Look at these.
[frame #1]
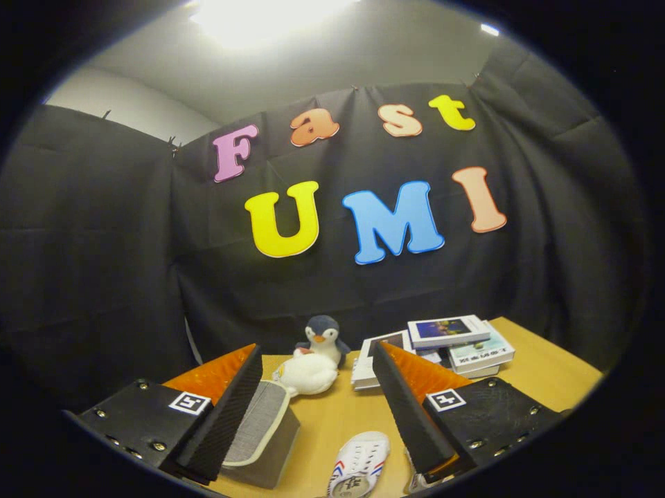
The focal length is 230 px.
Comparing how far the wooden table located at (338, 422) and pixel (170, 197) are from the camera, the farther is pixel (170, 197).
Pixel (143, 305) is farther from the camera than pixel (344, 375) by 14.5 cm.
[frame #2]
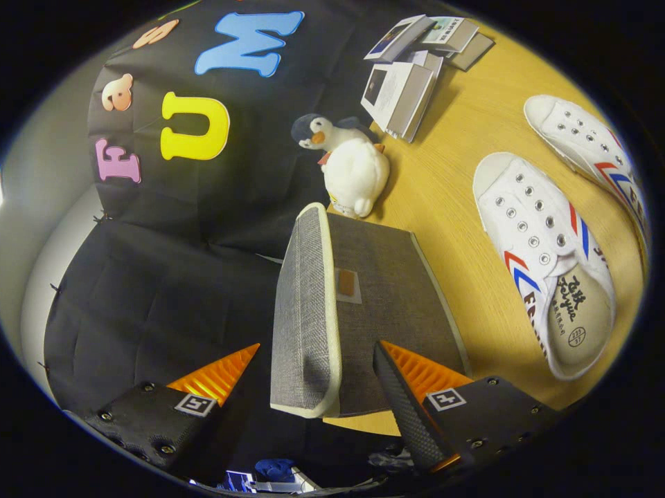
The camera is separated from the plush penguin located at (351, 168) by 42.3 cm.
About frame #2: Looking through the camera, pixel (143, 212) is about 88.4 cm away.
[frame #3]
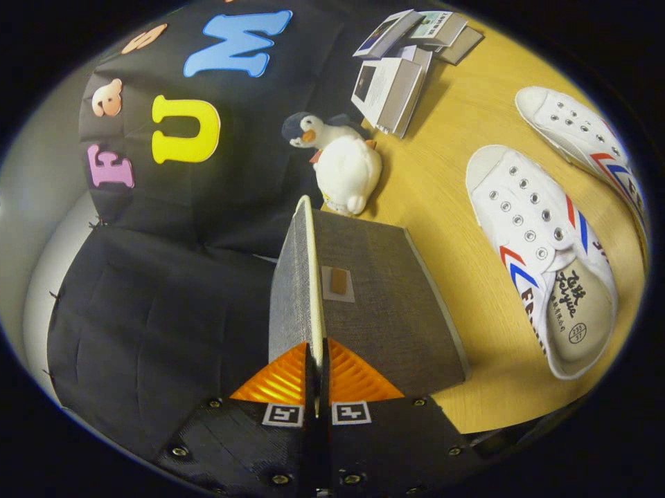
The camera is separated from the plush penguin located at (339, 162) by 42.4 cm.
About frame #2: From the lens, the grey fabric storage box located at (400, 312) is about 21.4 cm away.
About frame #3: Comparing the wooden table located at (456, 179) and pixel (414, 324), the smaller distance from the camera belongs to pixel (414, 324).
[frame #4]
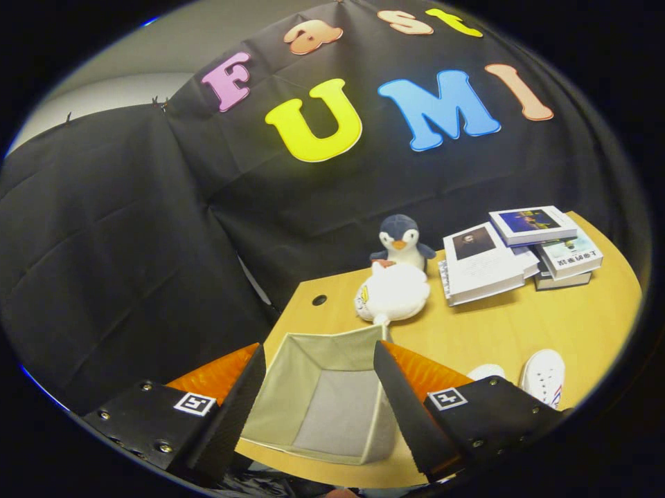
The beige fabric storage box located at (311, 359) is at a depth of 40.9 cm.
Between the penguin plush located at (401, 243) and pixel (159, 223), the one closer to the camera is the penguin plush located at (401, 243).
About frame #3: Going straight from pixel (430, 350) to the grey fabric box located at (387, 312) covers 6.5 cm.
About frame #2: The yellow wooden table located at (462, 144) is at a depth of 26.3 cm.
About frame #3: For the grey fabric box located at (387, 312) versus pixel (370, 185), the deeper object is pixel (370, 185).
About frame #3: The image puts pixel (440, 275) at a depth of 27.8 cm.
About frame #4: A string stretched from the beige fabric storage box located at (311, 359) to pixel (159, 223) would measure 82.1 cm.
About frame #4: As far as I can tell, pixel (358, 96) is 59.5 cm from the camera.
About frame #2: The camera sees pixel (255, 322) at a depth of 89.1 cm.
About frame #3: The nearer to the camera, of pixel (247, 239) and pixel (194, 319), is pixel (194, 319).
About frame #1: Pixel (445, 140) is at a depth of 82.5 cm.
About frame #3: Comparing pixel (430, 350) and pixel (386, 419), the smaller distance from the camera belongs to pixel (386, 419).
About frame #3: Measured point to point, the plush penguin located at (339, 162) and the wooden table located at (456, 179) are 23.9 cm apart.
